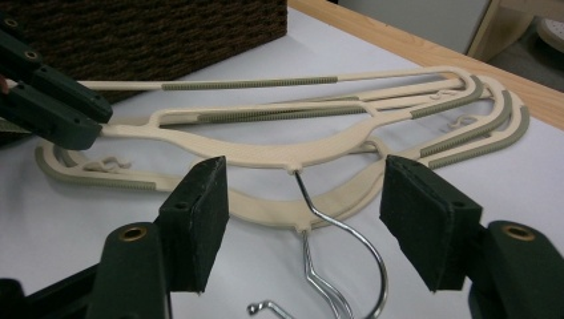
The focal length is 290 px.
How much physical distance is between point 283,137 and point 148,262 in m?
0.198

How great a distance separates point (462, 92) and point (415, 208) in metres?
0.234

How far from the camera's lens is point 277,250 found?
0.184 meters

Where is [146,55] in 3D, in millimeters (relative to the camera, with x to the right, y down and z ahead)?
(-133, -103, 285)

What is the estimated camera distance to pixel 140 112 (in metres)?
0.285

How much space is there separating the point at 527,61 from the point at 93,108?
183.7 cm

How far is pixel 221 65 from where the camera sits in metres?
0.337

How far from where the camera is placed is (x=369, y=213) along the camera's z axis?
0.650ft

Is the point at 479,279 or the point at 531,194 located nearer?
the point at 479,279

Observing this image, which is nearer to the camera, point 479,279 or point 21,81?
point 479,279

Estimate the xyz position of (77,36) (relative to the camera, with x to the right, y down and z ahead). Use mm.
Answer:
(-173, -104, 243)

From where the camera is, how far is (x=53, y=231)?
200 mm

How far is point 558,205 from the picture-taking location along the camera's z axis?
195 mm

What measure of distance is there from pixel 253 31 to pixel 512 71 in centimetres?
151.3

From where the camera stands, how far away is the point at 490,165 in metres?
0.220

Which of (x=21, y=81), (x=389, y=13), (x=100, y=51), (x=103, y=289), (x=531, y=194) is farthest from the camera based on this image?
(x=389, y=13)

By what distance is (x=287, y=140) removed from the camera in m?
0.249
